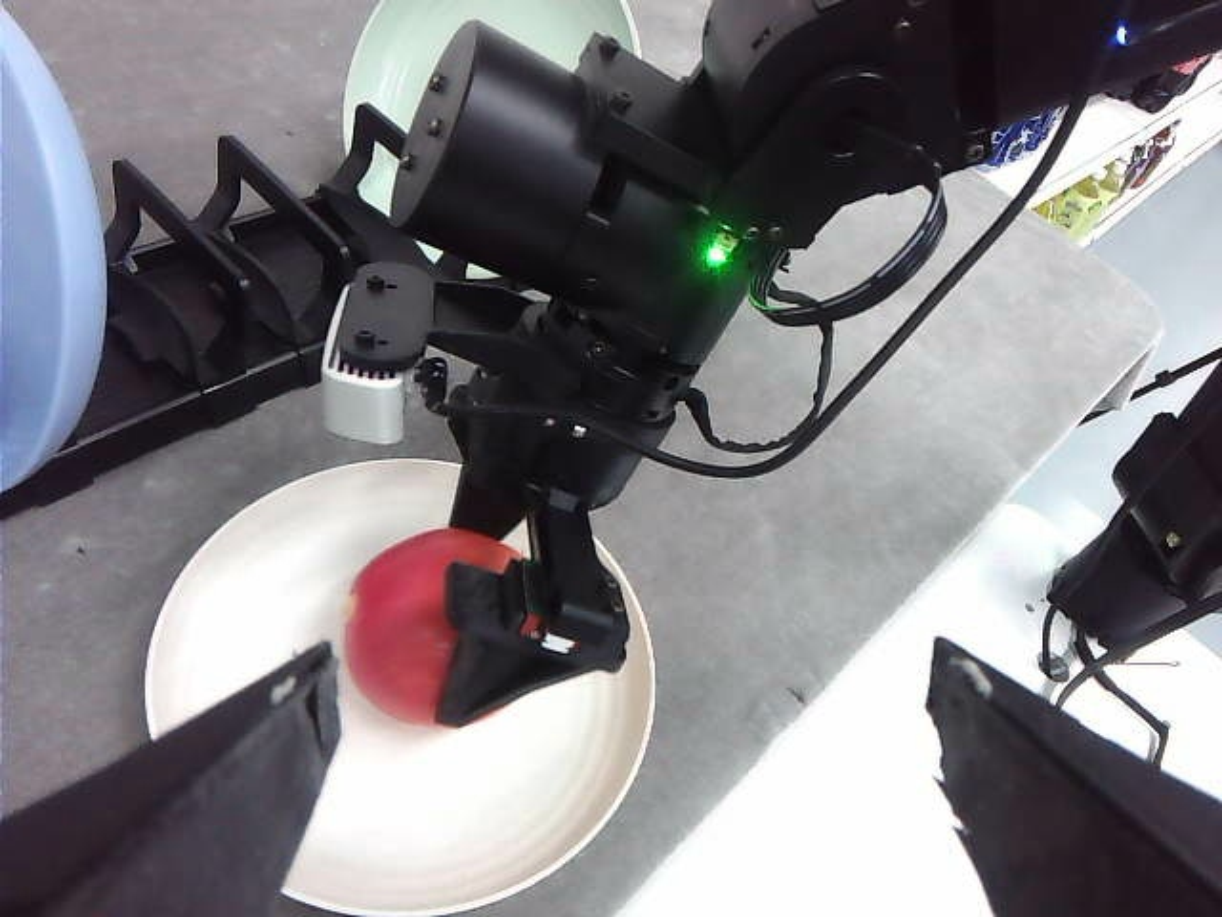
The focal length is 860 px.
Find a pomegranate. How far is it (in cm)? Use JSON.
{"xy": [390, 629], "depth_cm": 32.2}
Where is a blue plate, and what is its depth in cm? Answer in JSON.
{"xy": [41, 249], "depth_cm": 29.5}
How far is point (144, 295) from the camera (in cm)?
43.9
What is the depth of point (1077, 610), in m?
0.514
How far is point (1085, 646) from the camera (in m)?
0.503
